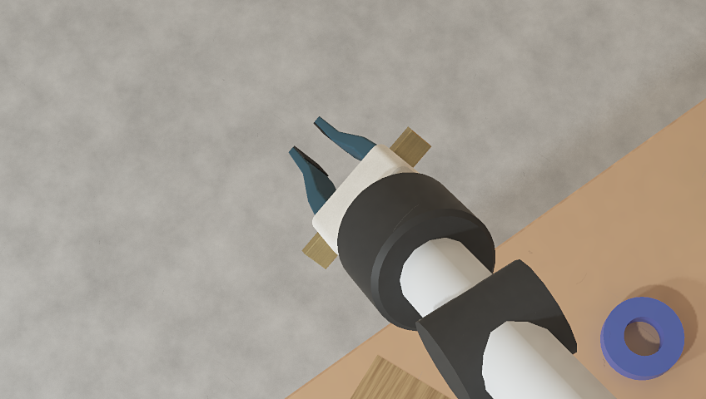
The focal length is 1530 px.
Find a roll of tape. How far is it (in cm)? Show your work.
Pixel: (650, 316)
Edges: (619, 373), (665, 304)
Size in pixels = sqrt((665 - 619)^2 + (373 - 304)^2) = 83 px
True size ≈ 6.7 cm
Depth = focal length * true size / size in pixels = 1530 * 6.7 / 83 = 123.5 cm
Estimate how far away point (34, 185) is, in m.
2.188
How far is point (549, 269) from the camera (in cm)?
126.0
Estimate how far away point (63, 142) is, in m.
2.206
